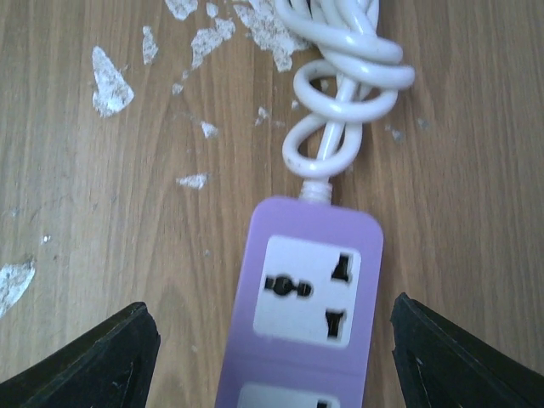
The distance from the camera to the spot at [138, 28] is 15.7 centimetres.
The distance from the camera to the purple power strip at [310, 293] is 11.5 centimetres.
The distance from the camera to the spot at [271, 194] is 15.0 centimetres.
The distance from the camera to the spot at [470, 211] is 15.6 centimetres.
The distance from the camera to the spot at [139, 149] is 14.8 centimetres.
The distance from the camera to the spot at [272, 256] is 11.6 centimetres.
